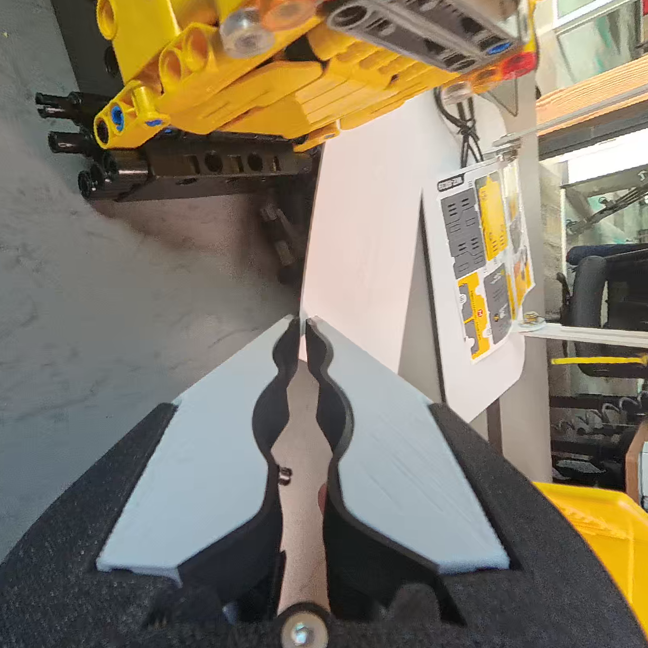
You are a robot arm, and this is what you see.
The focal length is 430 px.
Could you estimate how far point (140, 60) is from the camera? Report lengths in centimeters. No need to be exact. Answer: 9
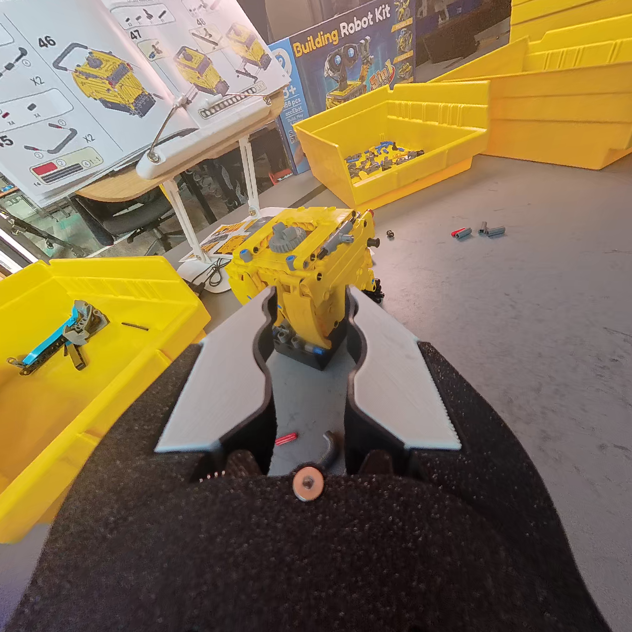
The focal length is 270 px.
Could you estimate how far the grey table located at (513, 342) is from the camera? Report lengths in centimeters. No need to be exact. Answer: 20
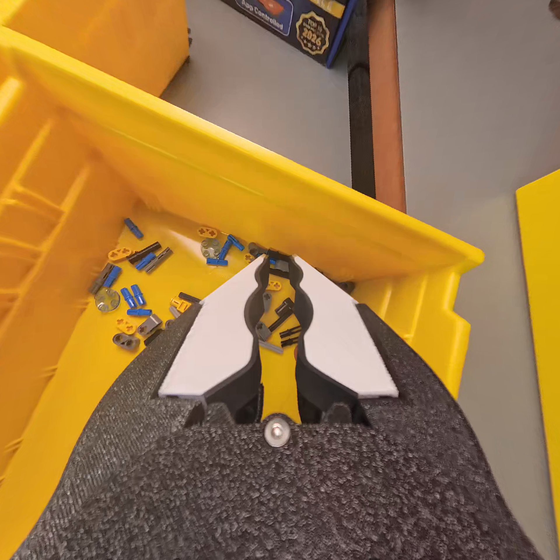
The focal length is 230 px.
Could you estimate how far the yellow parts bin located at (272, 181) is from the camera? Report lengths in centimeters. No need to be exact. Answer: 11
